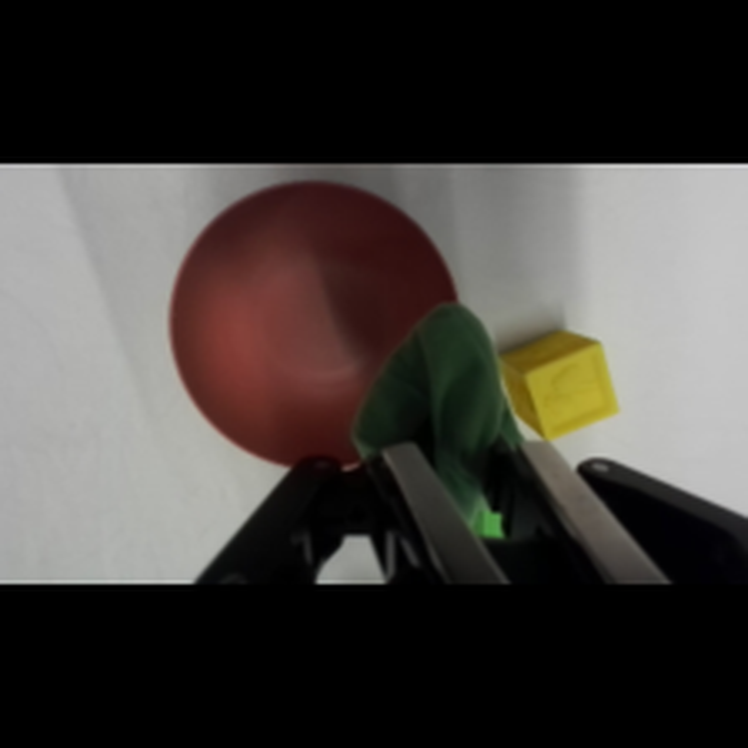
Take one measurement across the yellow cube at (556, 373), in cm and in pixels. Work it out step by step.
True size ≈ 7.1 cm
Opposite edges: (544, 336), (574, 428)
Size in pixels = √((574 - 544)² + (428 - 336)²) = 97 px
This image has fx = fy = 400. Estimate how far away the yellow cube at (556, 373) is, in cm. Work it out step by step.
Distance = focal length · true size / size in pixels = 400 · 7.1 / 97 = 29.3 cm
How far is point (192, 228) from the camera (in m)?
0.278
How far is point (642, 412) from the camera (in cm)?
34.0
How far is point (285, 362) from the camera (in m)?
0.302
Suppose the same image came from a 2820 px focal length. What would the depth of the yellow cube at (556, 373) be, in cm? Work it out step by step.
Distance = focal length · true size / size in pixels = 2820 · 7.1 / 97 = 206.4 cm
